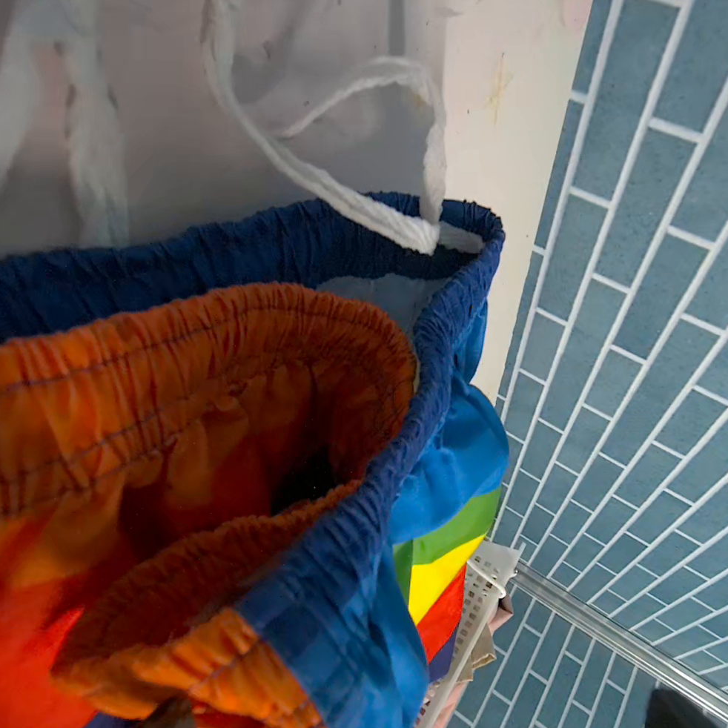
the gathered waistband at pixel (71, 404) depth value: 0.084m
the gathered waistband at pixel (71, 404) horizontal side vs hand: left
